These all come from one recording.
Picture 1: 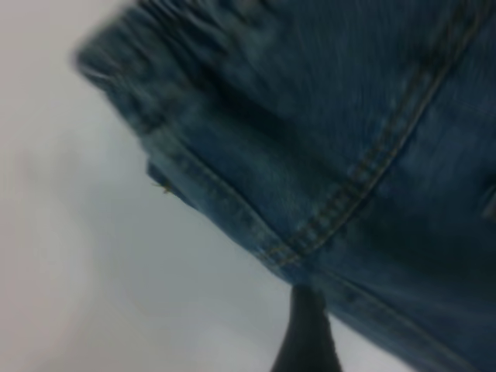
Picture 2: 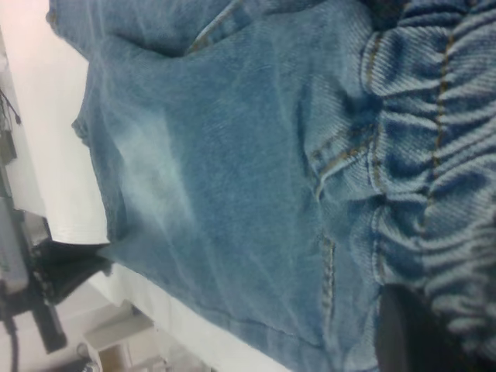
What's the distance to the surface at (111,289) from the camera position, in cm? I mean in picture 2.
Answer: About 60.5 cm from the camera.
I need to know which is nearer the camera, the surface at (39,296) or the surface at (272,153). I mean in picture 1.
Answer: Should be the surface at (272,153).
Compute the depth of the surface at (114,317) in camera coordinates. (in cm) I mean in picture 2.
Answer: Its depth is about 320.9 cm.
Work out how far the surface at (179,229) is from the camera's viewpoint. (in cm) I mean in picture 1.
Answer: Maybe 24.0 cm.
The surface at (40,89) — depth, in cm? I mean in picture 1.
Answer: That's 24.9 cm.
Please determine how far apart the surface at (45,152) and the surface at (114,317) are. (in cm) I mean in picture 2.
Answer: 268.2 cm or so.
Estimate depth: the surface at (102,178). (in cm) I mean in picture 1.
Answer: Approximately 24.9 cm.
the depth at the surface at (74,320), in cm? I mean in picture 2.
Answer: Roughly 301.8 cm.
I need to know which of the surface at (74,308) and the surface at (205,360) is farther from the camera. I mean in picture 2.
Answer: I'd go with the surface at (74,308).
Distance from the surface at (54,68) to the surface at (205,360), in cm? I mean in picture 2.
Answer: roughly 40.3 cm
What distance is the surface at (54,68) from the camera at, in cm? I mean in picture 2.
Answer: Looks like 58.5 cm.
